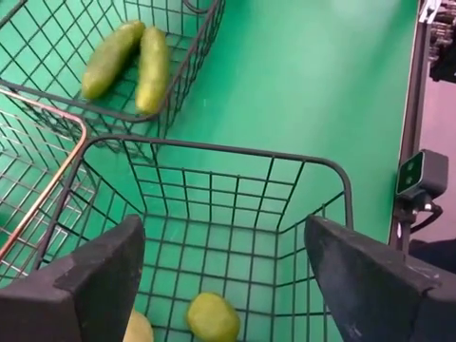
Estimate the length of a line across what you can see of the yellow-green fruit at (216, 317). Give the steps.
True size ≈ 5.0 cm
Opposite edges: (186, 317), (238, 317)
Size in pixels = 238 - 186 = 52 px
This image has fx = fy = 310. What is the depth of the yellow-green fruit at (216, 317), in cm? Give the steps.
Distance from the camera = focal length · true size / size in pixels = 310 · 5.0 / 52 = 29.8 cm
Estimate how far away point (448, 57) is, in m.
0.61
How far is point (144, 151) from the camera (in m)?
0.40
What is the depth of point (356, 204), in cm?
35.5
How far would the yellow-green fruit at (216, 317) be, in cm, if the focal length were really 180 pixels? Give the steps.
Distance from the camera = focal length · true size / size in pixels = 180 · 5.0 / 52 = 17.3 cm
